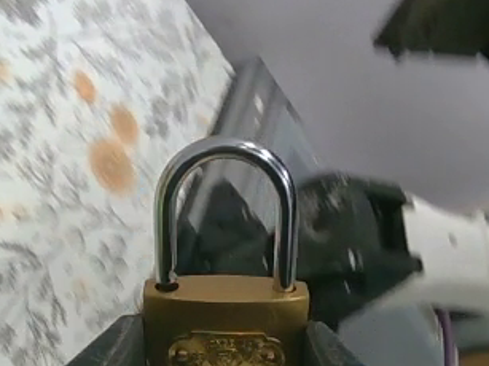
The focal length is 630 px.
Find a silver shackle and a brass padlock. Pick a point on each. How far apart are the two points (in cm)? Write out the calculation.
Silver shackle: at (212, 148), depth ≈ 14.1 cm
Brass padlock: at (222, 331), depth ≈ 13.7 cm
Gap across the image ≈ 4.1 cm
Depth gap = 14.1 − 13.7 = 0.4 cm
Distance = √(gap across the image² + depth gap²) = √(4.1² + 0.4²) = 4.1 cm
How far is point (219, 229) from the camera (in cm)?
48.6
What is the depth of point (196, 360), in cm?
14.0
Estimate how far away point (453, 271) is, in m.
0.40
